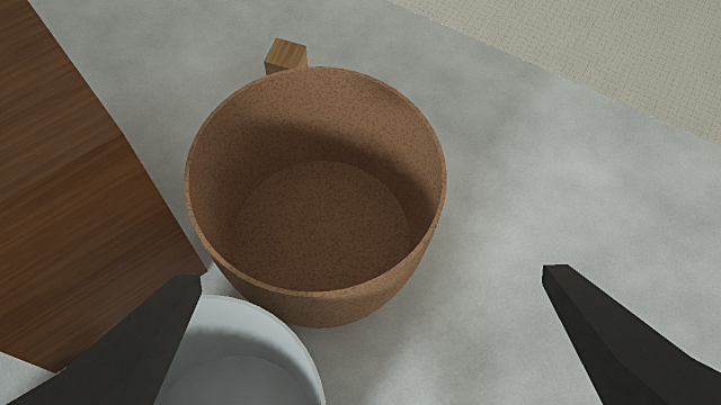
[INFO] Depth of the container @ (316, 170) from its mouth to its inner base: 6.7 cm
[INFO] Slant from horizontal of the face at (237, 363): 0 deg
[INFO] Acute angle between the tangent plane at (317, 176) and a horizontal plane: 0 deg
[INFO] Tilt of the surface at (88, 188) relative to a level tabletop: 90 deg
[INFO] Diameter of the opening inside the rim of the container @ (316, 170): 9.8 cm
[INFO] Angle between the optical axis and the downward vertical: 26 deg
